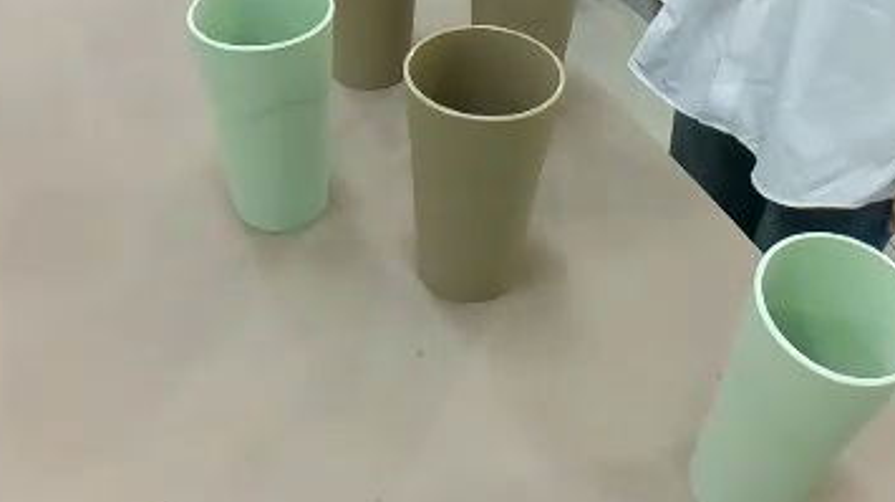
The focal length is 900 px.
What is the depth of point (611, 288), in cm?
57.8
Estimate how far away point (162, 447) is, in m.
0.51
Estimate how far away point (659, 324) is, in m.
0.56
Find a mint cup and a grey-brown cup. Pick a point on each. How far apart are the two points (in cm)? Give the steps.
Mint cup: at (260, 66), depth ≈ 50.6 cm
Grey-brown cup: at (480, 81), depth ≈ 52.9 cm
Offset in the image plane ≈ 12.8 cm
Depth offset = 52.9 − 50.6 = 2.3 cm
Distance = √(offset in the image plane² + depth offset²) = √(12.8² + 2.3²) = 13.0 cm
